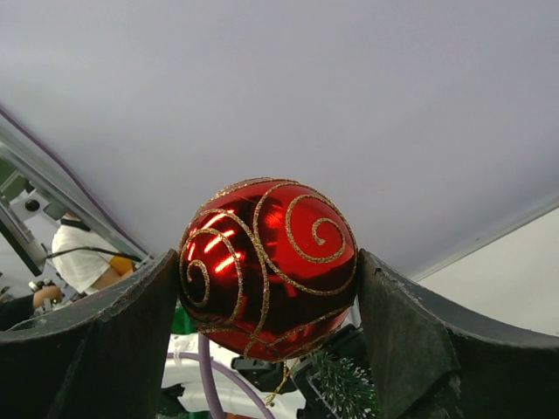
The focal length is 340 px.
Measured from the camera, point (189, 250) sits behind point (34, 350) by 7.4 cm.
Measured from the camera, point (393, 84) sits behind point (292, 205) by 42.5 cm.
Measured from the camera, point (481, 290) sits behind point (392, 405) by 47.6 cm.
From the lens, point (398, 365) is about 9.5 cm away.
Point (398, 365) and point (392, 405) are 1.5 cm apart.
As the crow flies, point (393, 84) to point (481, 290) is 37.6 cm.
